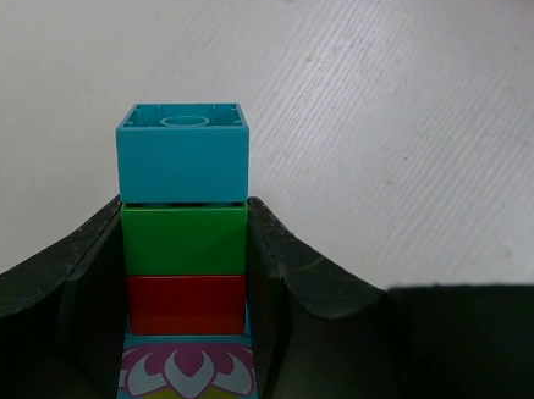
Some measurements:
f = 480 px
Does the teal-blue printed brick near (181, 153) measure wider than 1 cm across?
yep
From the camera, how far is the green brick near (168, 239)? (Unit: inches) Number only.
4.9
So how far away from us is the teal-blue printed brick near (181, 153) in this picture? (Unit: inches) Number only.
4.7
